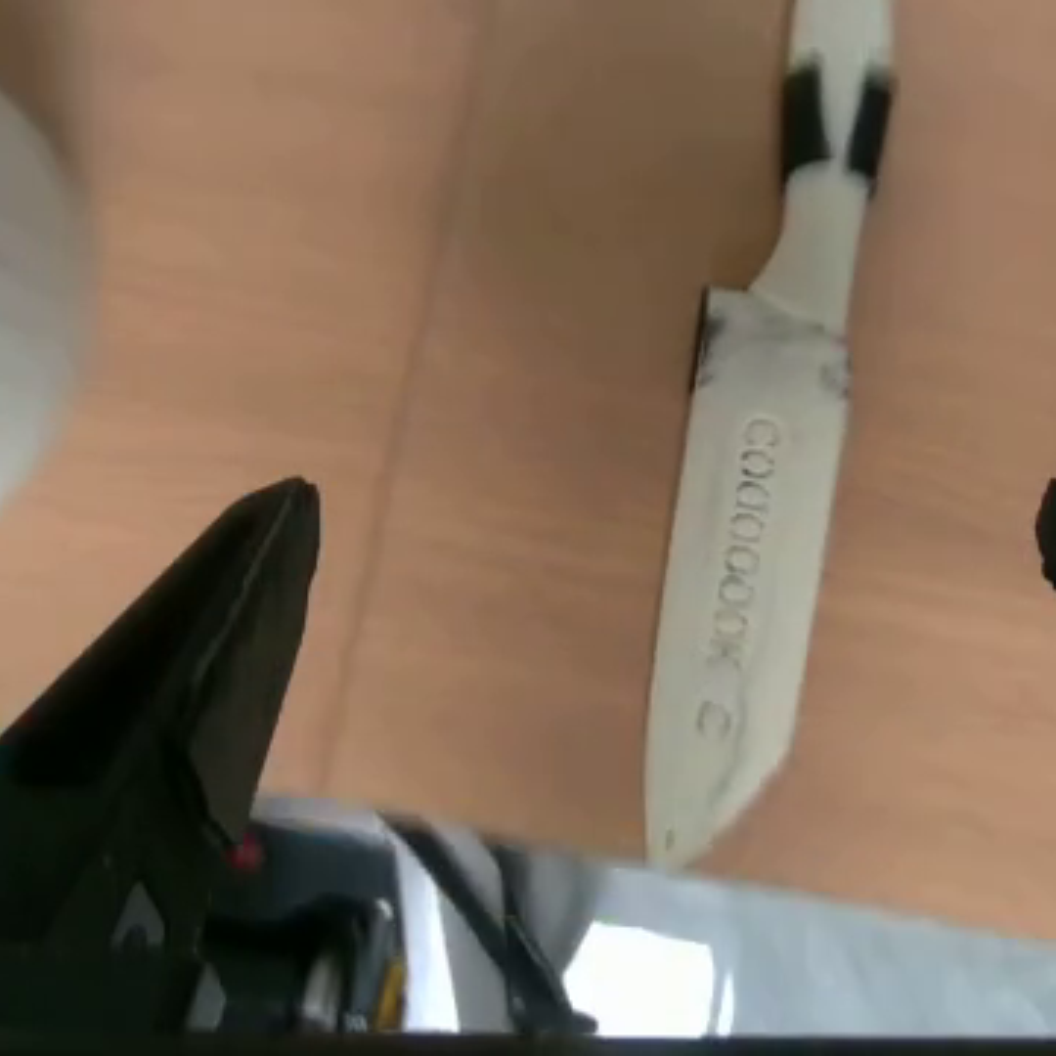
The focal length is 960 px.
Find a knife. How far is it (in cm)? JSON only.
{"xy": [767, 429], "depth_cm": 27.1}
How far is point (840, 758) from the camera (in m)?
0.278
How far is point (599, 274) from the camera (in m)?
0.289
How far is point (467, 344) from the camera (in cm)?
28.6
